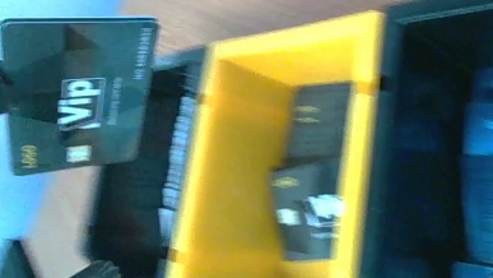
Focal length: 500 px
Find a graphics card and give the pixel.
not in the image

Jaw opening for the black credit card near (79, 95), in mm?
55 mm

